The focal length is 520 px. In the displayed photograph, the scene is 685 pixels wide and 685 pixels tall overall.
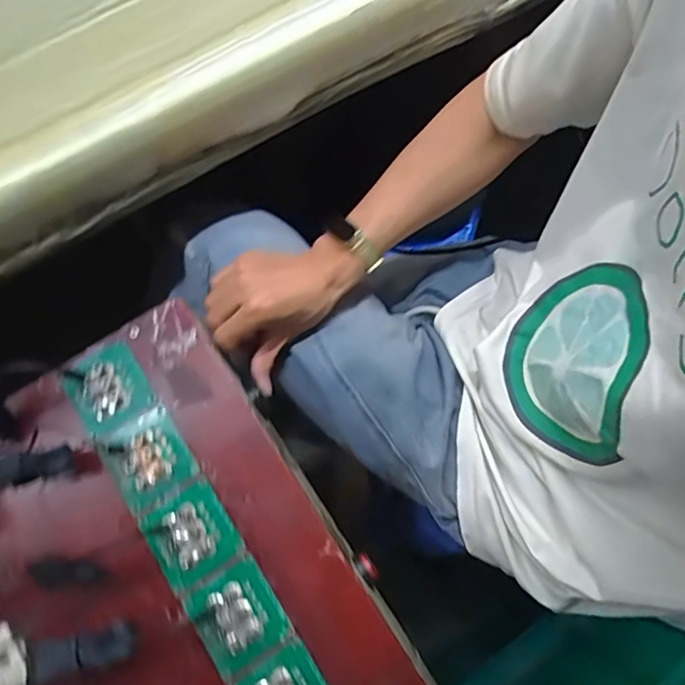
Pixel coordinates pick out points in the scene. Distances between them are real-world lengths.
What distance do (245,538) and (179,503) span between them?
0.061 meters

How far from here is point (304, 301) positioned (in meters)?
0.484

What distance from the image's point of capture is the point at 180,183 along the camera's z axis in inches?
19.50

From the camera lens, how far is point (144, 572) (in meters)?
0.407

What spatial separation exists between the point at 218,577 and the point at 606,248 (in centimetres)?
38.9

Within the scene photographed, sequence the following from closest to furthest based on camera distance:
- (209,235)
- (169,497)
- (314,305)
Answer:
(169,497) → (314,305) → (209,235)

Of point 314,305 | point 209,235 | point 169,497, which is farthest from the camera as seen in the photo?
point 209,235

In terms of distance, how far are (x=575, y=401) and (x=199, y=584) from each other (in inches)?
12.38

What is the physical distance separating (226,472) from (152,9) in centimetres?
45.2

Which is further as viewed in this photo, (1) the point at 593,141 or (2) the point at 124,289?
(2) the point at 124,289

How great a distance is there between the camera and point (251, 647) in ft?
1.298

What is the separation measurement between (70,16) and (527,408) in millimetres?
577

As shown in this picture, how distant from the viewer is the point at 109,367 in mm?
457

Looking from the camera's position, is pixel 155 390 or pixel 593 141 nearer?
pixel 593 141

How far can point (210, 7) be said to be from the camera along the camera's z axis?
0.499 meters

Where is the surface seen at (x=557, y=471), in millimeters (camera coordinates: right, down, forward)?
(181, 108, 439)

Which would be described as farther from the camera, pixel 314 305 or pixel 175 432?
pixel 314 305

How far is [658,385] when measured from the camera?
0.953ft

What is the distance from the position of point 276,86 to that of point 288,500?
1.178ft

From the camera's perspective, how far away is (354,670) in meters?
0.389

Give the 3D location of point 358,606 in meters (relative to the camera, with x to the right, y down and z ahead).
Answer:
(0.012, 0.204, 0.405)

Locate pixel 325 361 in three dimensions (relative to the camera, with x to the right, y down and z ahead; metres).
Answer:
(-0.017, 0.019, 0.514)

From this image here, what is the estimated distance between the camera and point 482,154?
18.53 inches
